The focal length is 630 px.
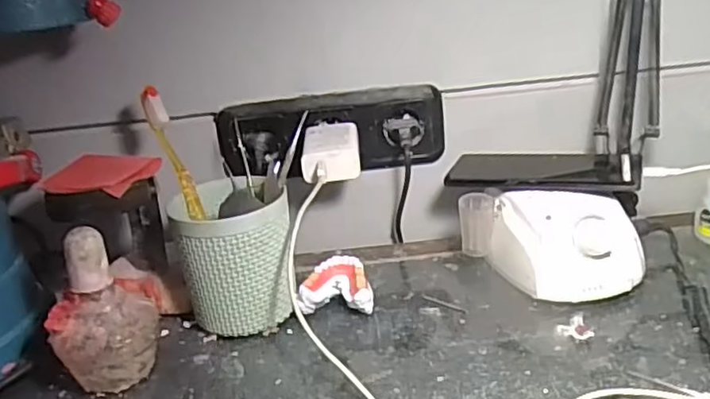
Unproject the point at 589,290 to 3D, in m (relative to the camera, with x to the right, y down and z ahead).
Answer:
(0.186, 0.072, 0.502)

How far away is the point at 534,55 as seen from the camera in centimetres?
61.7

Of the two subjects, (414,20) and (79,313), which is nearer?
(79,313)

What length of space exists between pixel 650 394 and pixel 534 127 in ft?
0.994

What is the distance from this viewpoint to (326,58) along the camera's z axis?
24.58 inches

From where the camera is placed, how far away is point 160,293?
55.3 centimetres

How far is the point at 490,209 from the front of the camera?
21.86 inches

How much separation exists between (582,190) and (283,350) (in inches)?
11.02

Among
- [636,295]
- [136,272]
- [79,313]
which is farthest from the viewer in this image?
[136,272]

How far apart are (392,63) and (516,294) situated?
0.249 metres

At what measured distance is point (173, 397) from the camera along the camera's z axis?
454mm

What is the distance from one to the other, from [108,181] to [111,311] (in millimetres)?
93

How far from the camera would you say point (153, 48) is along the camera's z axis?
644 mm

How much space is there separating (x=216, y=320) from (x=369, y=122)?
0.239m

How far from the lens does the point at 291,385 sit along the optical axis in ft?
1.492

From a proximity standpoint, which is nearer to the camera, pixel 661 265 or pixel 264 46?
pixel 661 265

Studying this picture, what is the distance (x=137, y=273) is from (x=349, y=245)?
212 millimetres

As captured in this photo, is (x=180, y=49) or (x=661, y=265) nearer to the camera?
(x=661, y=265)

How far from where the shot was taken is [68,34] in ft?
1.903

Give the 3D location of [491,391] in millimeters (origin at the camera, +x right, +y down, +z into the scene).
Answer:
(93, 130, 430)

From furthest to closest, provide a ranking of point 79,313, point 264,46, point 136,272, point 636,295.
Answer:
point 264,46, point 136,272, point 636,295, point 79,313

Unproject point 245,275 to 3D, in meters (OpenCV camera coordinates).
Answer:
(-0.085, 0.059, 0.490)

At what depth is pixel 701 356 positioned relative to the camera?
0.436 m
